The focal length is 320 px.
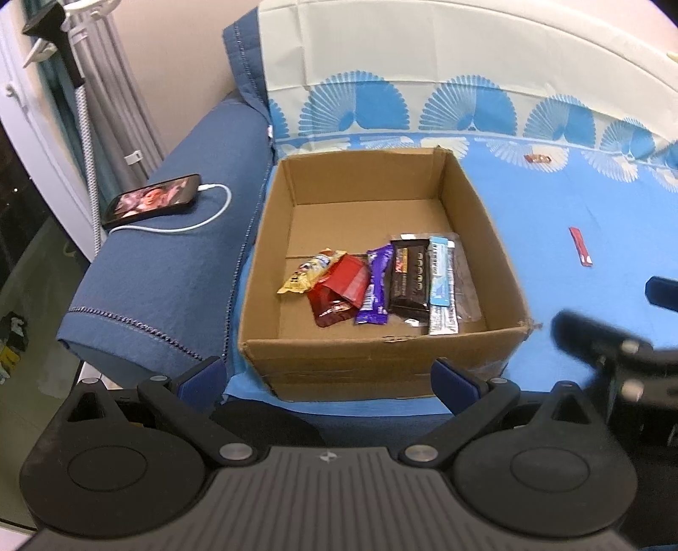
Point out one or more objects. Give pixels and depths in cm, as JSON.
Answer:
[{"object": "cardboard box", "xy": [381, 356], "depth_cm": 28.2}]

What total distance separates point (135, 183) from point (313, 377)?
0.823 m

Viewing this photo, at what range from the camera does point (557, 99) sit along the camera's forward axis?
0.573 metres

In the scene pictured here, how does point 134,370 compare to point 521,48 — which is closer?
point 134,370

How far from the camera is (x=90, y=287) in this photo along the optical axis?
0.995ft

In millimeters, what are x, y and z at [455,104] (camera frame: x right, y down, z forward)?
(309, -445, 645)

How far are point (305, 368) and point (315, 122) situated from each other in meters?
0.626

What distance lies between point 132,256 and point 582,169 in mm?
973

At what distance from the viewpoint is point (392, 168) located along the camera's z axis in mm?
493

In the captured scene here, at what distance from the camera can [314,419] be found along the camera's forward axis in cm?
36.0

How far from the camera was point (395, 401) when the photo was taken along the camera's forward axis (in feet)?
1.167

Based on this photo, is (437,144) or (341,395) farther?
(437,144)

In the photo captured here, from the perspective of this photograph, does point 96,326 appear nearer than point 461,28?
Yes

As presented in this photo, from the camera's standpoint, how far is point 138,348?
0.903 feet

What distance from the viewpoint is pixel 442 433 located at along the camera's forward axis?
0.066 meters

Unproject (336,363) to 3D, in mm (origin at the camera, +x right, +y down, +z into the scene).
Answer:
(6, 76, 293)

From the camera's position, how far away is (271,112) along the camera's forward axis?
0.667 meters

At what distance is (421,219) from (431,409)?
0.308m
